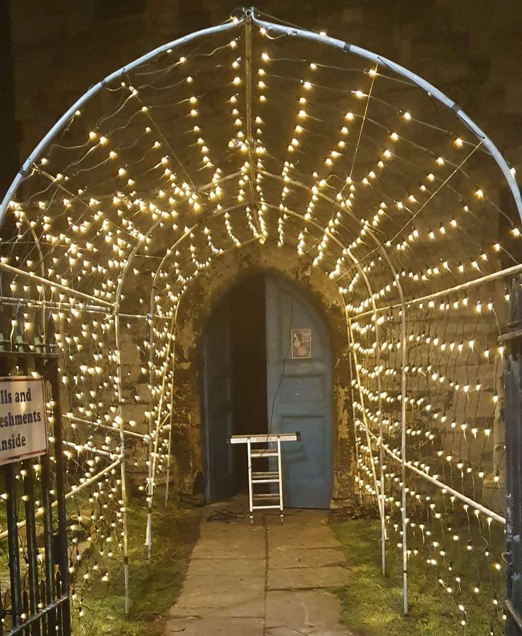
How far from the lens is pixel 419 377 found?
4949 millimetres

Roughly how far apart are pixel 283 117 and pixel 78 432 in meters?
3.29

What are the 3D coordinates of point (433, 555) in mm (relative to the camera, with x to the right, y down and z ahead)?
(1250, 1723, 4340)

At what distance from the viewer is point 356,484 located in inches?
226

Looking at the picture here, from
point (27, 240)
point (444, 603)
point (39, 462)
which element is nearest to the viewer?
point (39, 462)

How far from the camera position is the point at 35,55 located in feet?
18.8

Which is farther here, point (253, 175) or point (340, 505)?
point (340, 505)

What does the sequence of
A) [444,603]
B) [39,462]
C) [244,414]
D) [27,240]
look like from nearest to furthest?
[39,462] → [444,603] → [27,240] → [244,414]

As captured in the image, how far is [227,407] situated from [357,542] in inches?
86.5

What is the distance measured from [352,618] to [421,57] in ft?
14.3

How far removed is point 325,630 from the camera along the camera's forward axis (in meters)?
3.47

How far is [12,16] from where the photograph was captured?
5.80m

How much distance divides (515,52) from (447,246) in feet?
5.57

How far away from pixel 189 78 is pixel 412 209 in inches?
101

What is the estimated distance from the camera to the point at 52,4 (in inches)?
224

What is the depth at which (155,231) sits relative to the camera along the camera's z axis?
5.52 meters

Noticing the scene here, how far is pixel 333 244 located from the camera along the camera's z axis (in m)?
5.20

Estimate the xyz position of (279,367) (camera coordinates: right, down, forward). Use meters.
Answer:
(0.19, 0.51, 6.21)

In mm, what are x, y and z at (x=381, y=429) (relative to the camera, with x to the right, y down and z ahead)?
(844, 783, 4207)

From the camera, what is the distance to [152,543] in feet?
15.8

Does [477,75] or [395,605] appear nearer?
[395,605]

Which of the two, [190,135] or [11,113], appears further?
[11,113]

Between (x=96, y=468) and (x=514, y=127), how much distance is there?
460cm
